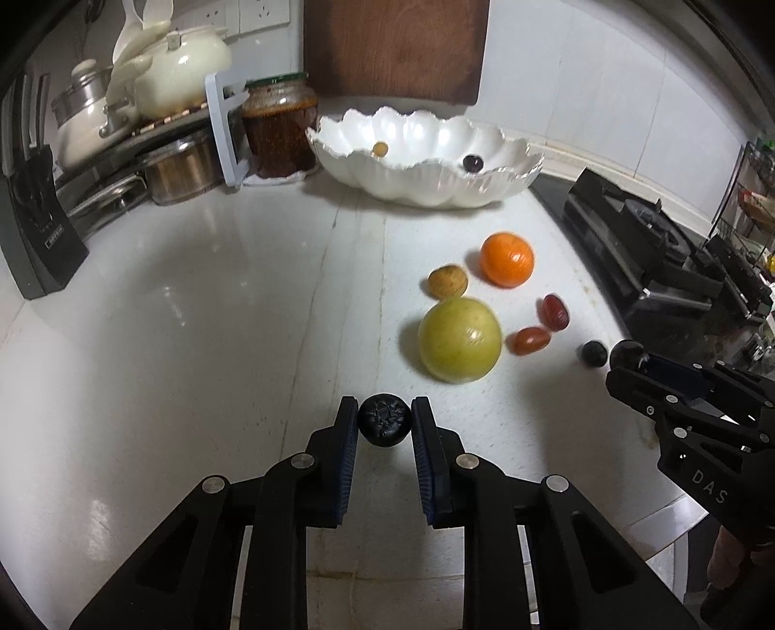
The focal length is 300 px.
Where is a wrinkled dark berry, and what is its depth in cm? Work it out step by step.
Location: (383, 414)
Endpoints: (365, 400), (403, 438)
Size in the image = √((403 - 365)² + (438 - 400)²) = 54 px
Real size ≈ 2.1 cm
Depth = focal length × real size / size in the image = 300 × 2.1 / 54 = 11.7 cm
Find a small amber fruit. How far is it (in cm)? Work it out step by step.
Location: (448, 281)
Endpoints: (428, 285), (467, 278)
Size in the image = √((467 - 428)² + (285 - 278)²) = 40 px
Real size ≈ 2.8 cm
Depth = focal length × real size / size in the image = 300 × 2.8 / 40 = 21.0 cm
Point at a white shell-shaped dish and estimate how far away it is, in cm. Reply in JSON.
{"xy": [421, 171], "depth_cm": 22.3}
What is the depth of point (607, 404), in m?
0.160
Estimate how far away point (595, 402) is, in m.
0.162
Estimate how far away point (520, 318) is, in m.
0.206
